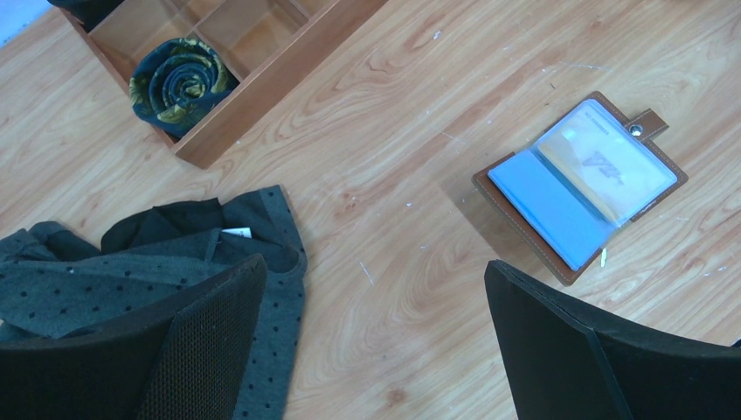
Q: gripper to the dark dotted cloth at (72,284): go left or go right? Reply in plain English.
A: For the dark dotted cloth at (72,284), it's left.
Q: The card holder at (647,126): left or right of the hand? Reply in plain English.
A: Right!
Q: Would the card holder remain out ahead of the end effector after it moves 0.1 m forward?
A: yes
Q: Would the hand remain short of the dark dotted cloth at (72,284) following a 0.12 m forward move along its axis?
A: no
